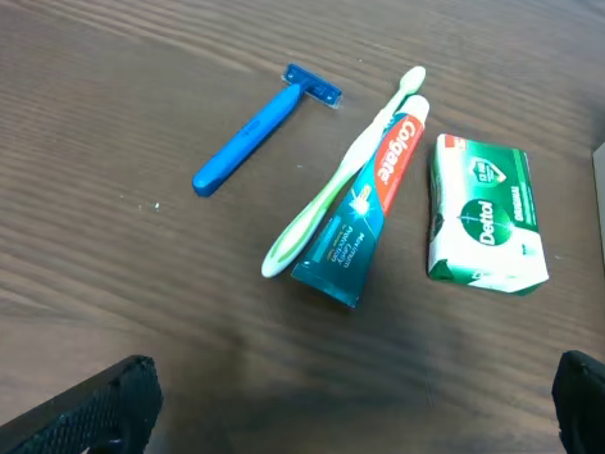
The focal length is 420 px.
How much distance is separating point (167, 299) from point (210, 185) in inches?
2.45

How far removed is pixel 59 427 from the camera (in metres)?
0.069

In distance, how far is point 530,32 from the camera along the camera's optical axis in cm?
35.0

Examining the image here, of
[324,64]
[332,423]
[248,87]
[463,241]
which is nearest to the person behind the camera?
[332,423]

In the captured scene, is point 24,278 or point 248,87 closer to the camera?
point 24,278

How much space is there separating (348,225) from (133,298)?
0.343 ft

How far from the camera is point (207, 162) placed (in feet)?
0.787

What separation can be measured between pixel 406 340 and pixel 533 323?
0.072 m

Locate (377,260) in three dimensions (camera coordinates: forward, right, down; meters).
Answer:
(0.218, 0.040, 0.018)

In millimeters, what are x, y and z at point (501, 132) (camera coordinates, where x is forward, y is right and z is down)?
(279, 141, -66)

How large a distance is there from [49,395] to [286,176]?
147 millimetres

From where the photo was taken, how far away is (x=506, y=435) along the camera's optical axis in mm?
178

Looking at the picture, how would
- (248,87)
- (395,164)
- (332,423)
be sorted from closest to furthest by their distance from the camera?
(332,423)
(395,164)
(248,87)

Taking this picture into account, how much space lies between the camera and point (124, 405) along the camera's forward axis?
8.6cm

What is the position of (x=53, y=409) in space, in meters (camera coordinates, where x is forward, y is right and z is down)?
(0.071, -0.040, 0.029)

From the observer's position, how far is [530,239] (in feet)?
0.653

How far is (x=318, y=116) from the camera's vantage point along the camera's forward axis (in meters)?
0.268

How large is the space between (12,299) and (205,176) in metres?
0.099

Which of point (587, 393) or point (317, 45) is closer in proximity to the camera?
point (587, 393)

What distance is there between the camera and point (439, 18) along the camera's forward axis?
1.124 feet

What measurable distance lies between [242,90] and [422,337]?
7.34 inches

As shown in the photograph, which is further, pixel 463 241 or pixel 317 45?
pixel 317 45

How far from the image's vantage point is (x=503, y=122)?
0.936 feet
